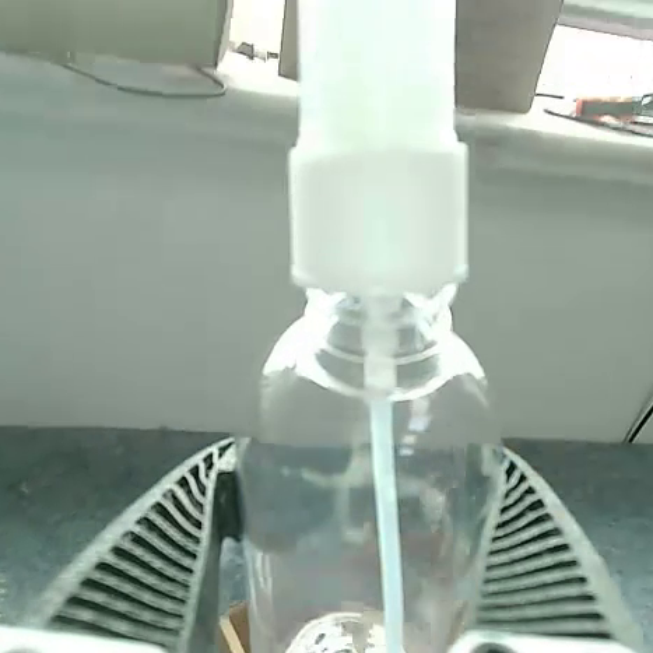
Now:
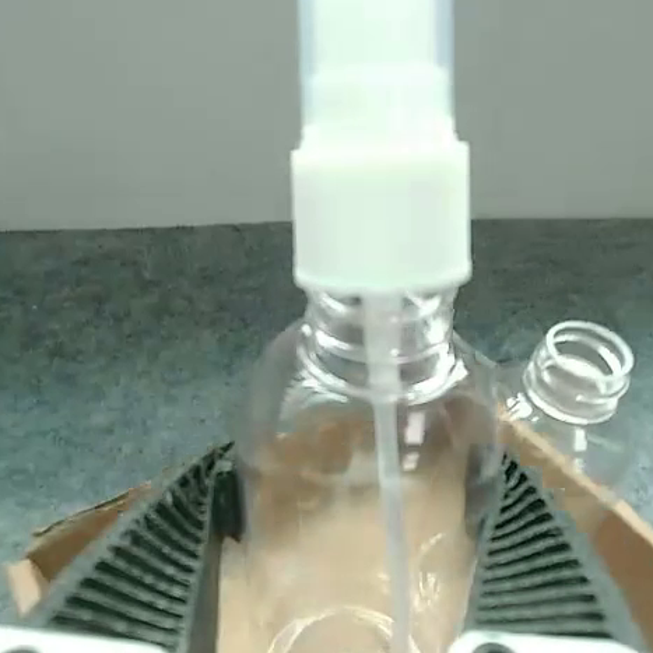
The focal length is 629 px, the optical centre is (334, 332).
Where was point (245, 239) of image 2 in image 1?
hidden
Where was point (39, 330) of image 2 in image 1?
hidden
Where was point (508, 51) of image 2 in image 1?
[488, 339]
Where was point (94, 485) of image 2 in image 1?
[234, 592]
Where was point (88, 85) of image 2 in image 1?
[239, 351]
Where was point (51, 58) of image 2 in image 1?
[222, 337]
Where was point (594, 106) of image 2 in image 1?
[548, 371]
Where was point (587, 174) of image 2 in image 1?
[549, 411]
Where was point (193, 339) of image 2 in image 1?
hidden
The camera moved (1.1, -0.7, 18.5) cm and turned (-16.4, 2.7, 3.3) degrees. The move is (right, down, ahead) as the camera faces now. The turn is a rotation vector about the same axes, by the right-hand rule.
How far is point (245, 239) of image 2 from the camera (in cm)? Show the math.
In image 1: hidden, so can't triangulate
Depth ≈ 34.0 cm
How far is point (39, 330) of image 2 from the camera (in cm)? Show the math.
In image 1: hidden, so can't triangulate
Depth ≈ 27.4 cm
